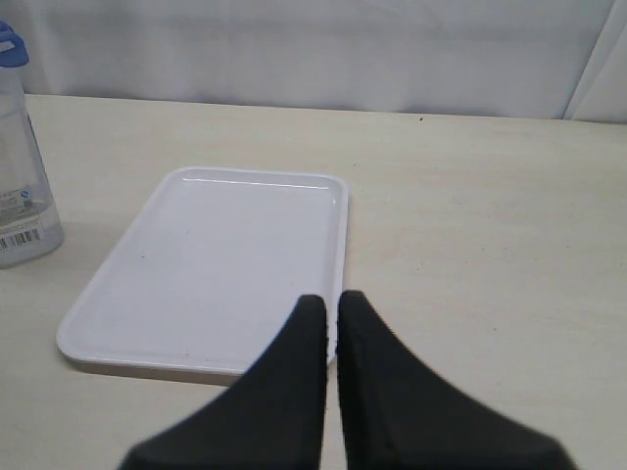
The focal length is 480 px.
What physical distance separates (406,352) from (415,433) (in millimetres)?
28

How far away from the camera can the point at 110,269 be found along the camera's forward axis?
415mm

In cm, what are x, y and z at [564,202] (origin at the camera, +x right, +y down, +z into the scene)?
(27.8, -1.6, 53.7)

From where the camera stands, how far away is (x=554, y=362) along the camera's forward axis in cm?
35.3

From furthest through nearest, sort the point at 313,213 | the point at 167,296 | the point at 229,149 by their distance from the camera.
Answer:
the point at 229,149 → the point at 313,213 → the point at 167,296

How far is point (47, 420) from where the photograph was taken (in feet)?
1.00

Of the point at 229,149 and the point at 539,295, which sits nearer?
the point at 539,295

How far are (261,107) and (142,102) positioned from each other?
18.4 cm

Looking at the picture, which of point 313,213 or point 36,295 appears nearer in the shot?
point 36,295

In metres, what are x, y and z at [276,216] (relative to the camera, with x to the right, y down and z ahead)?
(-0.036, 0.001, 0.494)

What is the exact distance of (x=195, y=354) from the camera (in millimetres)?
348

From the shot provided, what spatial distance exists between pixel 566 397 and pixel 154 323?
0.30 m

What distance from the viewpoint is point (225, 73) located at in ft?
2.43

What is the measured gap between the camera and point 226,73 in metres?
0.74

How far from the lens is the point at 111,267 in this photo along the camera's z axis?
416mm

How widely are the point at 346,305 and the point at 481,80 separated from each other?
67.7 centimetres

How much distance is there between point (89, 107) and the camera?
726 mm

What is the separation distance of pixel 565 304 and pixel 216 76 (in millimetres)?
571

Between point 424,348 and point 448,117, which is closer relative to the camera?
point 424,348

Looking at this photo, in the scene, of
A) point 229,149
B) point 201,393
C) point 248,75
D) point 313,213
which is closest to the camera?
point 201,393

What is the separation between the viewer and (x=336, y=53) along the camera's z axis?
0.70 metres

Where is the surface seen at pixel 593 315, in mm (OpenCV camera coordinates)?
(227, 80, 394)

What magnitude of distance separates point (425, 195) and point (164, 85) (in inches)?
18.15
